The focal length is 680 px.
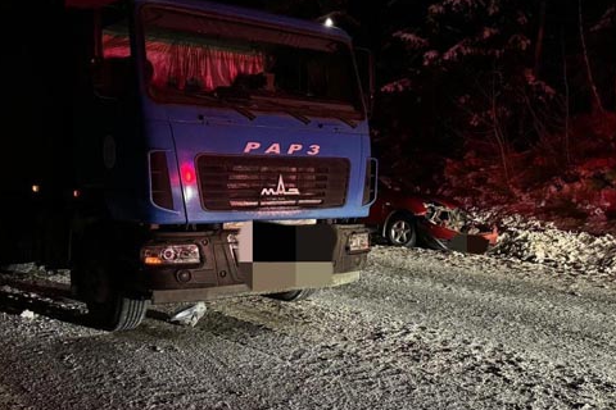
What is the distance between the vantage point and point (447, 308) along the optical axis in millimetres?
6991

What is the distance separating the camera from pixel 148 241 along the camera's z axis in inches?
213

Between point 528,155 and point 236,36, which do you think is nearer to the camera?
point 236,36

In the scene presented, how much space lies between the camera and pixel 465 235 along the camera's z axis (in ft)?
35.0

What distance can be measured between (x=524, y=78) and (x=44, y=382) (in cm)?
1340

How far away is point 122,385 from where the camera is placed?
4847 mm

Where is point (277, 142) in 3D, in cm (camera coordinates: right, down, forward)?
(-26, -53, 587)

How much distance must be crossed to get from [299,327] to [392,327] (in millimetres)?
853

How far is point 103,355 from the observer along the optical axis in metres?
5.54

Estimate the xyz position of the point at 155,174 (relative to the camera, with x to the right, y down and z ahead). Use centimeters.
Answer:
(-117, -23, 531)

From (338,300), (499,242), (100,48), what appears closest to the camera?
(100,48)

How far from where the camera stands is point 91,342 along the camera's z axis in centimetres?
591

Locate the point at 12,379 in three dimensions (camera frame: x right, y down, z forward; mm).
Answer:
(-2124, 1260, 4952)

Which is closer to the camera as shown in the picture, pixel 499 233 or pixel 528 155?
pixel 499 233

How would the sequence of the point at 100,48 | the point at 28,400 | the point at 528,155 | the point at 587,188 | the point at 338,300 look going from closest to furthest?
the point at 28,400
the point at 100,48
the point at 338,300
the point at 587,188
the point at 528,155

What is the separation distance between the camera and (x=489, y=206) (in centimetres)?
1451

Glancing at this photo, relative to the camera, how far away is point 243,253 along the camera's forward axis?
5.80m

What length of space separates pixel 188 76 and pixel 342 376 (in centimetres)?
281

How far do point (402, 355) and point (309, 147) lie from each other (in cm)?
197

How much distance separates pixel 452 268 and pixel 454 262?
527 mm

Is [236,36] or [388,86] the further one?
[388,86]

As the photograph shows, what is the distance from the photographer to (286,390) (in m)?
4.68

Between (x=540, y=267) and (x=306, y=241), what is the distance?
473 cm
